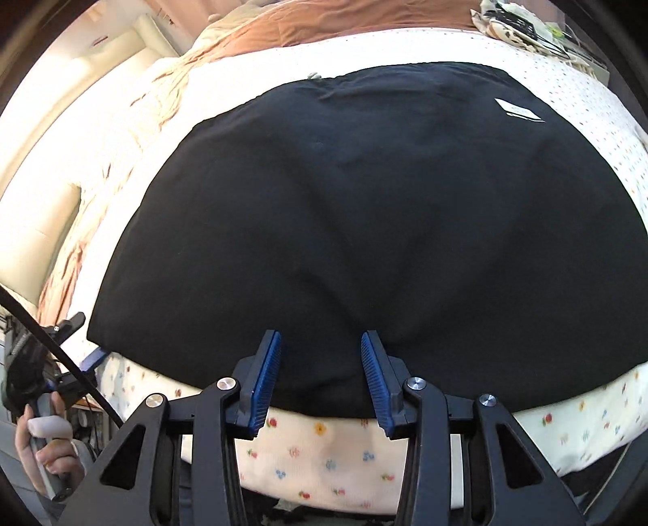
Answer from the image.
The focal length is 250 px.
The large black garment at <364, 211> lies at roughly 15.3 cm from the camera.
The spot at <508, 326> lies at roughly 10.9 cm from the camera.
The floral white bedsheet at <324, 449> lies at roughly 11.3 cm from the camera.
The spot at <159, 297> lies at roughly 16.5 cm from the camera.
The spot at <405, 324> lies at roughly 12.6 cm from the camera.
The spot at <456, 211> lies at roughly 14.2 cm from the camera.
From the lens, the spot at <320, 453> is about 11.2 cm away.
